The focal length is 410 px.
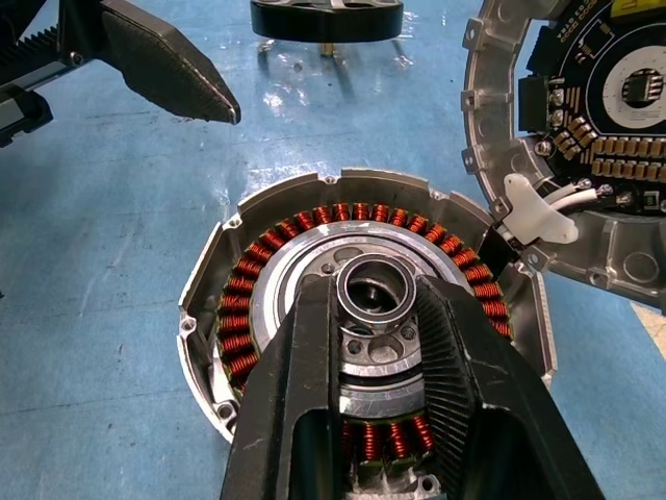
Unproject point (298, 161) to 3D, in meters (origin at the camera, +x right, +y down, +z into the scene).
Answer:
(-0.014, -0.041, 0.188)

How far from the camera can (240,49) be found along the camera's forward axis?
0.829 ft

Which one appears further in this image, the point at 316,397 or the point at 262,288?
the point at 262,288

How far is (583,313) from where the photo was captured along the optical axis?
143 mm

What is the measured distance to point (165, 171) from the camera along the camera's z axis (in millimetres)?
187

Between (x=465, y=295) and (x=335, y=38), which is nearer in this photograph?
(x=465, y=295)

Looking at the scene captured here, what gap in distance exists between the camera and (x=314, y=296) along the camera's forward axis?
88mm

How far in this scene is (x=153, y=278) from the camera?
15.1 cm

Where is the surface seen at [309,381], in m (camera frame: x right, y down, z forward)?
(-0.003, 0.020, 0.065)

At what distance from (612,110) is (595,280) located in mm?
39

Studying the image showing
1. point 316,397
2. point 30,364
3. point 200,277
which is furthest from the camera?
point 30,364

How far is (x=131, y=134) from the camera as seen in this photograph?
203 mm

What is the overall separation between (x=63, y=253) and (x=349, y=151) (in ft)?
0.41

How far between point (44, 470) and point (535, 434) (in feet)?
0.42

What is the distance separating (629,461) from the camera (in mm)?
116

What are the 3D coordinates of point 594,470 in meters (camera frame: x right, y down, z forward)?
(0.074, 0.061, 0.114)

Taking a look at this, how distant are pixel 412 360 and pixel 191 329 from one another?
0.176 feet

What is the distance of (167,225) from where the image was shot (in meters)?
0.17

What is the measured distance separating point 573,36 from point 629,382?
104mm

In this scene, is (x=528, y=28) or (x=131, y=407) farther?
(x=131, y=407)

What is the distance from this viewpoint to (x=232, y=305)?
111 mm

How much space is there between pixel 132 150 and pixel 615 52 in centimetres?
18.9

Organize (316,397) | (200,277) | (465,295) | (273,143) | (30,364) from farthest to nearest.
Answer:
(273,143) > (30,364) > (200,277) > (465,295) > (316,397)
